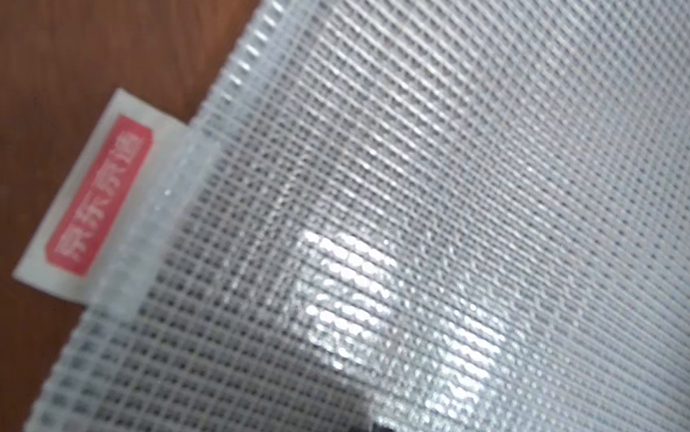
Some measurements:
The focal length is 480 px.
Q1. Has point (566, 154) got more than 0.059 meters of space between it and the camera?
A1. yes

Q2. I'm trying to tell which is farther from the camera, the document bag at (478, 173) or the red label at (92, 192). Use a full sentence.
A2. Comparing the red label at (92, 192) and the document bag at (478, 173), the more distant object is the document bag.

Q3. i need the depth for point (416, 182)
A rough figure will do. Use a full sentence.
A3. Point (416, 182) lies at roughly 0.10 meters from the camera.

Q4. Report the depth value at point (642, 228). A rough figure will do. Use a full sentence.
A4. The distance between the lens and point (642, 228) is 0.12 meters.

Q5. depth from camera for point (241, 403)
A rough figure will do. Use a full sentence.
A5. The z-distance from the camera to point (241, 403) is 0.09 meters.

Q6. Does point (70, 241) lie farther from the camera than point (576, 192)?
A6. no

